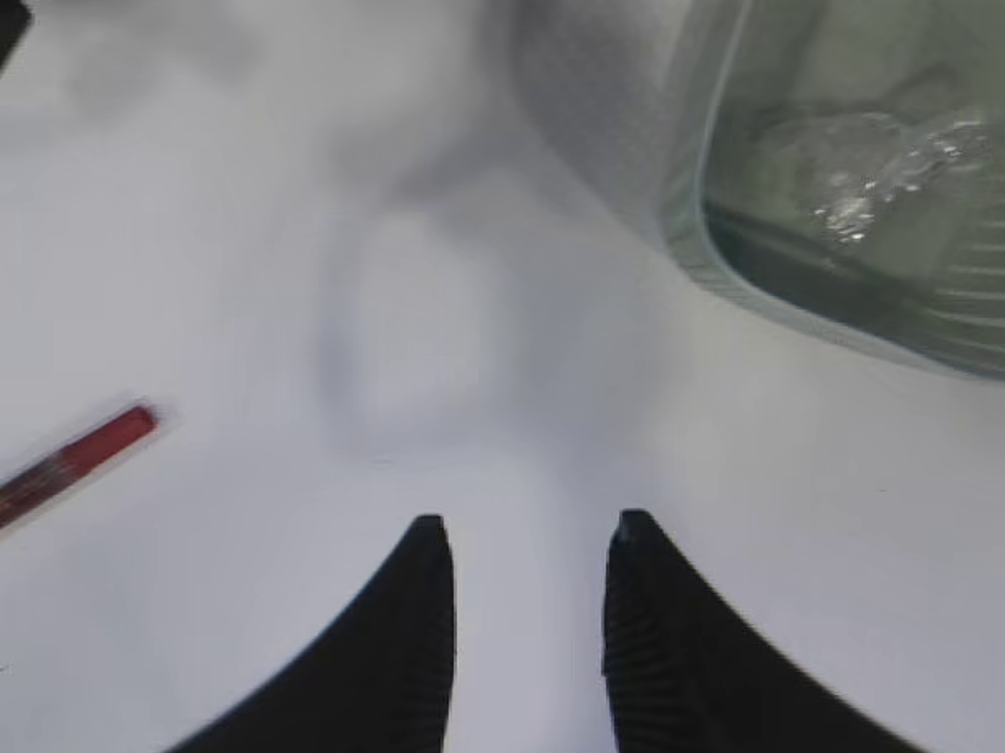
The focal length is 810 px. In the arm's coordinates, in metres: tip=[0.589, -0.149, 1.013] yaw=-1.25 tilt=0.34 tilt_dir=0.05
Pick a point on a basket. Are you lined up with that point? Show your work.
Basket: pixel (795, 280)
Where the gripper would land: (464, 375)
Error right in the picture ≈ 0.142 m
Error up in the picture ≈ 0.039 m
Picture right, in the arm's axes = (cos(yaw), sin(yaw)) = (cos(-1.25), sin(-1.25)) = (0.315, -0.949)
Picture up, in the arm's axes = (-sin(yaw), cos(yaw)) = (0.949, 0.315)
Move = error right × picture right + error up × picture up = 0.142 × (0.315, -0.949) + 0.039 × (0.949, 0.315) = (0.082, -0.122) m
New position = tip + move = (0.589, -0.149) + (0.082, -0.122) = (0.671, -0.271) m
Length of the move = √(0.082² + (-0.122)²) = 0.147 m
Lined up (within 0.02 m)? 0.147 ≥ 0.02, so no
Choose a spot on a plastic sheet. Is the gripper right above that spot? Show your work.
Plastic sheet: pixel (860, 164)
Where the gripper would land: (464, 375)
Error right in the picture ≈ 0.150 m
Error up in the picture ≈ 0.083 m
Picture right, in the arm's axes = (cos(yaw), sin(yaw)) = (cos(-1.25), sin(-1.25)) = (0.315, -0.949)
Picture up, in the arm's axes = (-sin(yaw), cos(yaw)) = (0.949, 0.315)
Move = error right × picture right + error up × picture up = 0.150 × (0.315, -0.949) + 0.083 × (0.949, 0.315) = (0.126, -0.116) m
New position = tip + move = (0.589, -0.149) + (0.126, -0.116) = (0.715, -0.265) m
Length of the move = √(0.126² + (-0.116)²) = 0.171 m
Lined up (within 0.02 m)? 0.171 ≥ 0.02, so no
